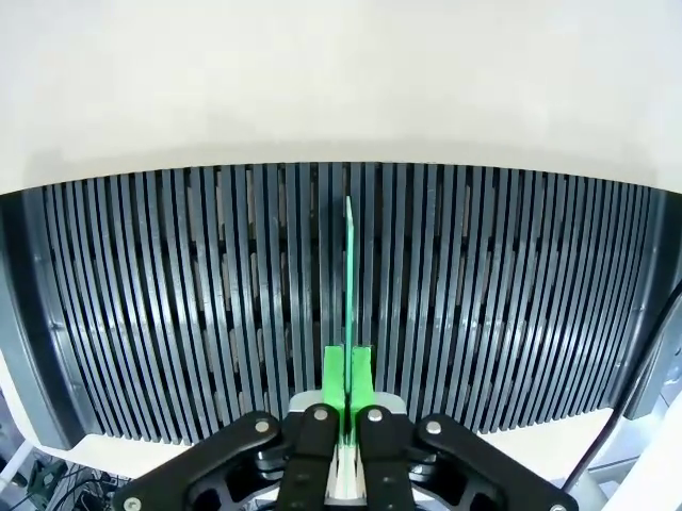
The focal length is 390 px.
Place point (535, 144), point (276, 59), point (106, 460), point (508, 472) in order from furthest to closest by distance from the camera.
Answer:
point (106, 460)
point (535, 144)
point (276, 59)
point (508, 472)

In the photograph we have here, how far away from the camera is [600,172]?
0.706ft

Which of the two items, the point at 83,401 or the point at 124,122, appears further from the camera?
the point at 83,401

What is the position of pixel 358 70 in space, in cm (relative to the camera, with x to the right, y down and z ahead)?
(1.0, -10.7, 19.1)

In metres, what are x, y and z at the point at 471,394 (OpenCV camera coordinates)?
(0.086, 0.086, 0.232)

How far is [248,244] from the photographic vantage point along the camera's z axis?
197 mm

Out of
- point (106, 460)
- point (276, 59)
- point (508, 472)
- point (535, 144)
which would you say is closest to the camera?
point (508, 472)

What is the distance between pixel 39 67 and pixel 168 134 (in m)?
0.119

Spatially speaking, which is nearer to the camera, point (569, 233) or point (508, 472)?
point (508, 472)

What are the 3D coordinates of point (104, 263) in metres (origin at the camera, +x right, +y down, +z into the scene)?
(-0.139, -0.001, 0.195)

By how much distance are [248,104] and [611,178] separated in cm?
24.4

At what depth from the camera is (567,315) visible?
0.222m

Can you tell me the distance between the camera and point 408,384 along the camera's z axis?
0.227m

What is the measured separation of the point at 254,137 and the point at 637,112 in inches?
10.57

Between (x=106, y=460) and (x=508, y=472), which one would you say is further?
(x=106, y=460)

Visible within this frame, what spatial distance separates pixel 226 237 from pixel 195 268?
0.027m

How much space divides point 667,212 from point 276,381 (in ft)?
0.952

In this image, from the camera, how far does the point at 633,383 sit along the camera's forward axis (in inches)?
8.78

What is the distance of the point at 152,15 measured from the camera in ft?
0.560

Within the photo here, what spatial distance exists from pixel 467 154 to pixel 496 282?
77 mm

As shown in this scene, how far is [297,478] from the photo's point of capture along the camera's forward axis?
0.077 m

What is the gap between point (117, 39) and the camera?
6.81 inches

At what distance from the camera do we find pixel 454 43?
188mm
